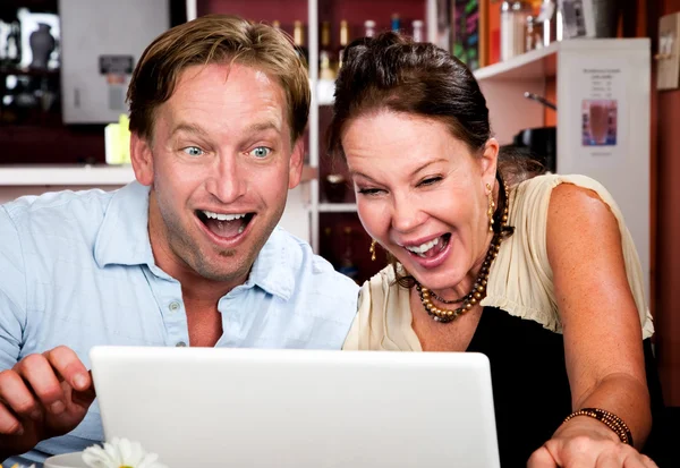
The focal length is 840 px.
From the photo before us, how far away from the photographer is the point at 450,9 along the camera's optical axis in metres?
5.82

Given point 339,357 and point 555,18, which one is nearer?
point 339,357

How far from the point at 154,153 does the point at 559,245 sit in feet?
2.53

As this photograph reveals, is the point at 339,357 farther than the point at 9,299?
No

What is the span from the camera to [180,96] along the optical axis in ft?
5.09

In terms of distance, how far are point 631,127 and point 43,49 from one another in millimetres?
4471

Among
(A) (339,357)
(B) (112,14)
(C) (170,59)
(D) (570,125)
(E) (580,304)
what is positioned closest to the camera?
(A) (339,357)

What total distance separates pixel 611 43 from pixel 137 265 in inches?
74.5

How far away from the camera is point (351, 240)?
233 inches

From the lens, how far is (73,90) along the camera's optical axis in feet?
19.7

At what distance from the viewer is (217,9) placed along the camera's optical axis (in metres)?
5.80

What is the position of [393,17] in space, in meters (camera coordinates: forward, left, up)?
(5.90, -0.38, 1.52)

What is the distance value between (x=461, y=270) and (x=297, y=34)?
442cm

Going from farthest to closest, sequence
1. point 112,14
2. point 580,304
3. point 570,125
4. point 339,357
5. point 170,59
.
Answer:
point 112,14 → point 570,125 → point 170,59 → point 580,304 → point 339,357

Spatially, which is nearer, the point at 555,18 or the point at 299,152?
the point at 299,152

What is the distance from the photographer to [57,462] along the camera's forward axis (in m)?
0.81

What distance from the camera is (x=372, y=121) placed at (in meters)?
1.43

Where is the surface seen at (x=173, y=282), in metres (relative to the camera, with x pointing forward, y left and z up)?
(1.59, 0.31, -0.09)

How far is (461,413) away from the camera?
0.80m

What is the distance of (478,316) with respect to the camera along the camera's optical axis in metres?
1.59

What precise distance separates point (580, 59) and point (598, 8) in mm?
223

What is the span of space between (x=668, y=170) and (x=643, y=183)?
297 millimetres

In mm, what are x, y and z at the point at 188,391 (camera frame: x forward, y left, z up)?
(826, 149, -155)
